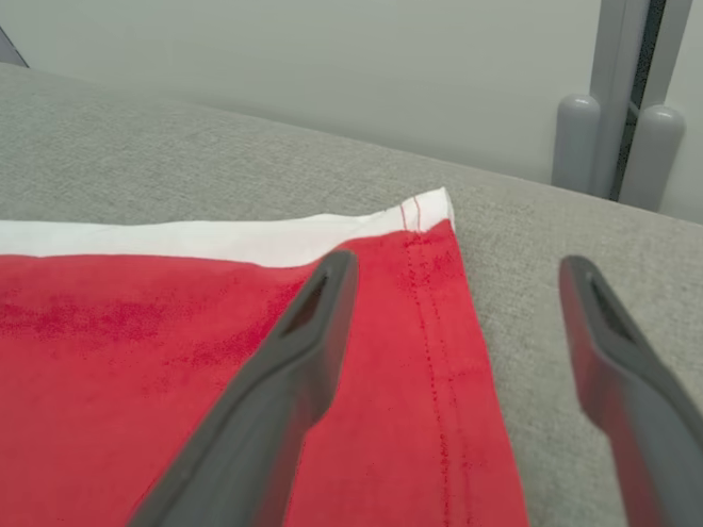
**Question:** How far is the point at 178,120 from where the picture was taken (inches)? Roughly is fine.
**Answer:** 12

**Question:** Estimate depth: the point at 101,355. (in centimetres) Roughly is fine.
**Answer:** 18

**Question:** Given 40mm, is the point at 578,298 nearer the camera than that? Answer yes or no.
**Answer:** no

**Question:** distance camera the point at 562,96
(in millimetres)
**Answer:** 440

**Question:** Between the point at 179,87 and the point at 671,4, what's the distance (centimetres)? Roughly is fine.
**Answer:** 64

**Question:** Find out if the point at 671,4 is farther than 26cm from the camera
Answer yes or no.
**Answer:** yes

